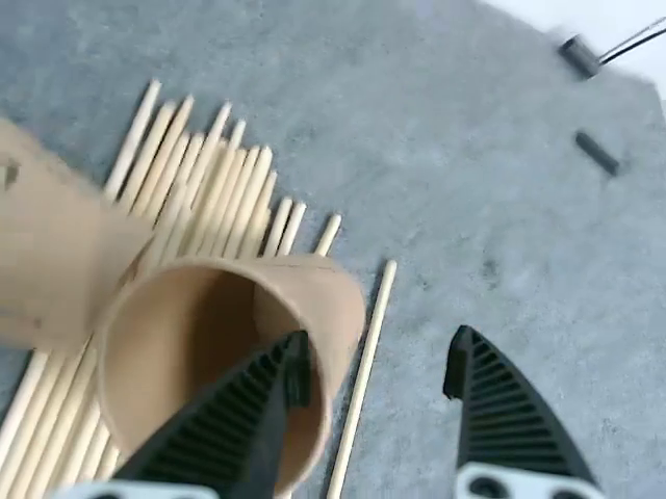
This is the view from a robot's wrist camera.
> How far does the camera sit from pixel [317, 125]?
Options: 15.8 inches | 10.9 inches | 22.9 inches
10.9 inches
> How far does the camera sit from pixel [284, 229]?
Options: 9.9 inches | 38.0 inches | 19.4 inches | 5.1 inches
9.9 inches
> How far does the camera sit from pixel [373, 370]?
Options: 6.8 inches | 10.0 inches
10.0 inches
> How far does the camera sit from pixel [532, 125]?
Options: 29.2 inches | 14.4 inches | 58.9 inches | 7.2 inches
14.4 inches
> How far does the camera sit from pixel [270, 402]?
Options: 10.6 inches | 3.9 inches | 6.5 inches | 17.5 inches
3.9 inches
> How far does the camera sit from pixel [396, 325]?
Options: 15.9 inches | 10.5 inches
10.5 inches
